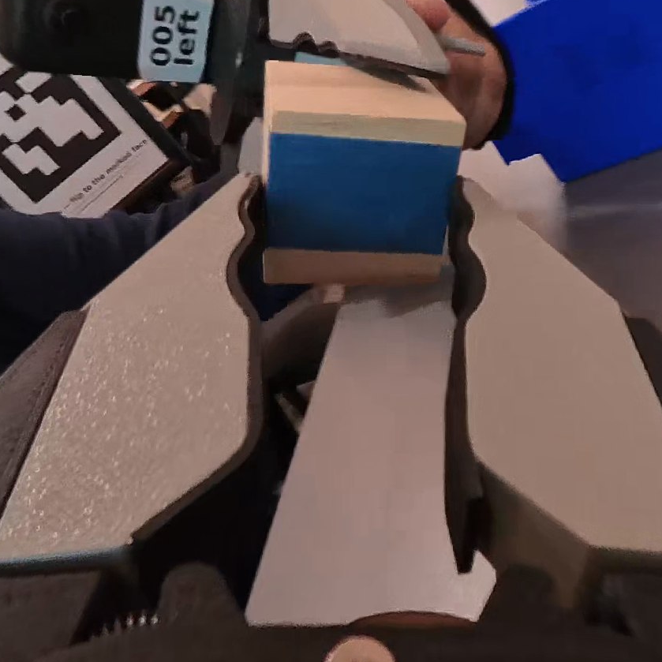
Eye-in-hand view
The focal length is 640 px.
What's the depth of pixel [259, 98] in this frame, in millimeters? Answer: 229 mm
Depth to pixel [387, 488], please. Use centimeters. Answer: 27.2 cm
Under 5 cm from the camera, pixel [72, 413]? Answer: No
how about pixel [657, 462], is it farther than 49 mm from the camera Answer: Yes
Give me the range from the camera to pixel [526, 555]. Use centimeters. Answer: 7.1 cm
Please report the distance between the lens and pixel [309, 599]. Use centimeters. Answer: 25.8 cm
